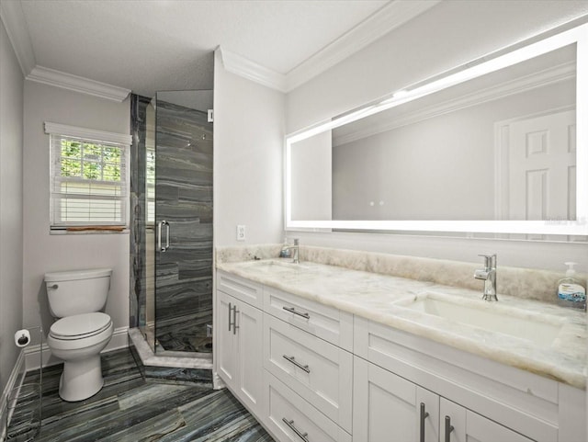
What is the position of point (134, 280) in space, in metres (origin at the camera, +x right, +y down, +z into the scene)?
(-1.53, 0.57, 2.72)

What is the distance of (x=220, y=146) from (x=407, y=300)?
160cm

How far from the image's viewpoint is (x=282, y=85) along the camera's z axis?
2.40 meters

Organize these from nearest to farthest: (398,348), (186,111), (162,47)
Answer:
1. (398,348)
2. (162,47)
3. (186,111)

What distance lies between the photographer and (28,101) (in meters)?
2.27

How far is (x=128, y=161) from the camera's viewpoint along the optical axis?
108 inches

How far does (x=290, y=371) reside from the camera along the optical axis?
1.34m

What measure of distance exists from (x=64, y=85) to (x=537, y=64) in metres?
3.22

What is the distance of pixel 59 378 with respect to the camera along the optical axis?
2.17m

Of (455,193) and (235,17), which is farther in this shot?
(235,17)

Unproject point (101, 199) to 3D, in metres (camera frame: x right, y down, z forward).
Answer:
(-1.76, -0.19, 2.60)

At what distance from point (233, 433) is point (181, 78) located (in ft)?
8.70

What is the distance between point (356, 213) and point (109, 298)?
2357 millimetres

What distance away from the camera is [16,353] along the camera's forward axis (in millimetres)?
2039

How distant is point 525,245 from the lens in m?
1.19

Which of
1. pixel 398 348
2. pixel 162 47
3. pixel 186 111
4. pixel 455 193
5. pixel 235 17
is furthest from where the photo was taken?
pixel 186 111

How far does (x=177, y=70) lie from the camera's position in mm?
2322

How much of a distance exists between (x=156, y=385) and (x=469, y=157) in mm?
2473

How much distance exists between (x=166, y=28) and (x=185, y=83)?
0.77 m

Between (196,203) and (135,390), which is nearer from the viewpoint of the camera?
(135,390)

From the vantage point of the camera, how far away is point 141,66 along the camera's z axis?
2.26m

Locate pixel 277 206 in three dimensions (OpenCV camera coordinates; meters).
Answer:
(-0.14, -0.12, 2.40)

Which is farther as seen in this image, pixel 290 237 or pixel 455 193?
pixel 290 237
